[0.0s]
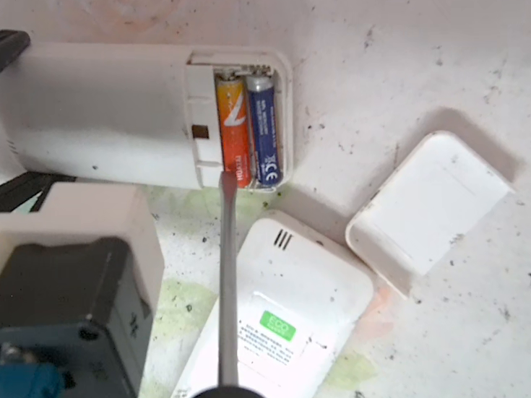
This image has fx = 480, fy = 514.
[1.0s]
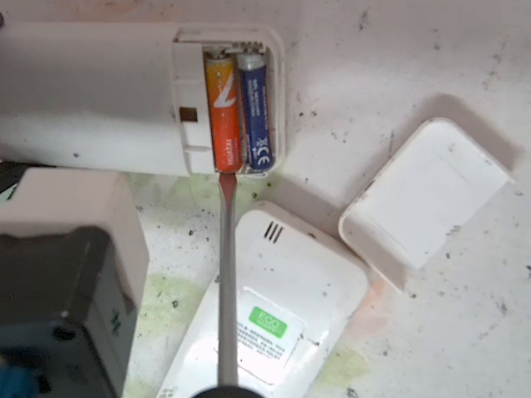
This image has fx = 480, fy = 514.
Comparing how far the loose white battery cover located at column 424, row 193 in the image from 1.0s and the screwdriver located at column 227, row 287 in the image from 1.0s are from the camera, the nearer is the screwdriver.
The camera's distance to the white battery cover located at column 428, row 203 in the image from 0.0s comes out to 189 millimetres.
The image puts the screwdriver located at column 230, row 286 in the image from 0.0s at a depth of 134 millimetres.
